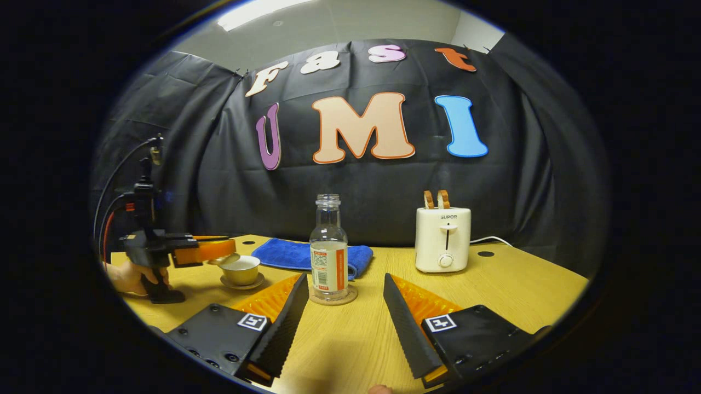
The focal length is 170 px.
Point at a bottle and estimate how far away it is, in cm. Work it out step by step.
Pixel: (328, 249)
Opposite edges: (310, 247), (347, 247)
Apparent size = 347 − 310 = 37 px
Real size ≈ 5.8 cm
Depth = focal length × real size / apparent size = 170 × 5.8 / 37 = 26.6 cm
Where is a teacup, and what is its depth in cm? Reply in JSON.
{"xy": [241, 270], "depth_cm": 24.0}
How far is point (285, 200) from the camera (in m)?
0.680
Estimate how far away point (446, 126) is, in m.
0.497
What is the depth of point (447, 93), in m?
0.482
